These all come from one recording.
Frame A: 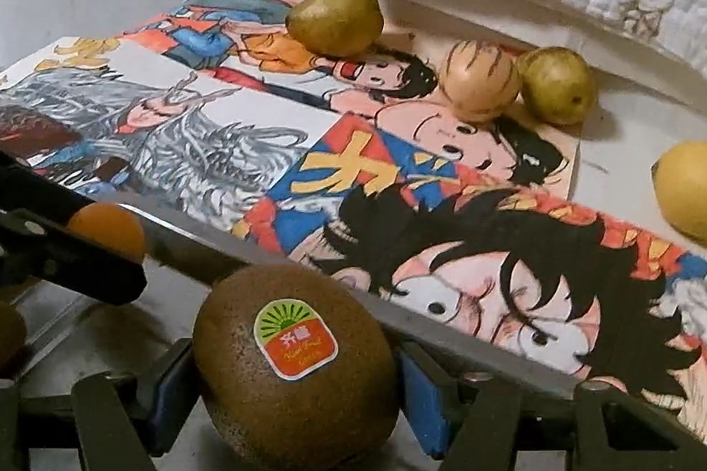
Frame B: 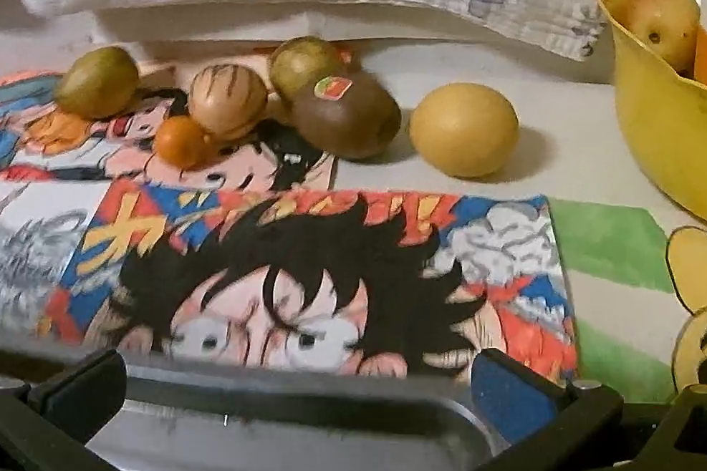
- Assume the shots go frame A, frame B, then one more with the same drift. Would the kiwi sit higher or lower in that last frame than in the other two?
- higher
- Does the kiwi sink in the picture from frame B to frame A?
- yes
